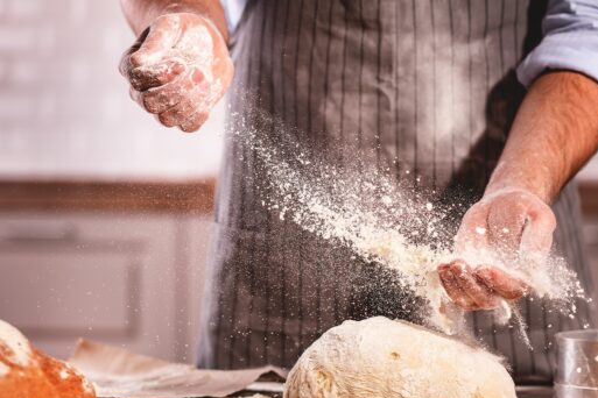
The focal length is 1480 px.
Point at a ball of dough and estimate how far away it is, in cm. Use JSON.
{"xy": [396, 375], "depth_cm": 133.6}
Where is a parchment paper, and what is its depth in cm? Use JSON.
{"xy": [156, 376], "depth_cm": 156.3}
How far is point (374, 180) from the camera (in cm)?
162.4
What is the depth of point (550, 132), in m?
1.607
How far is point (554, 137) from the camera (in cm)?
160.3
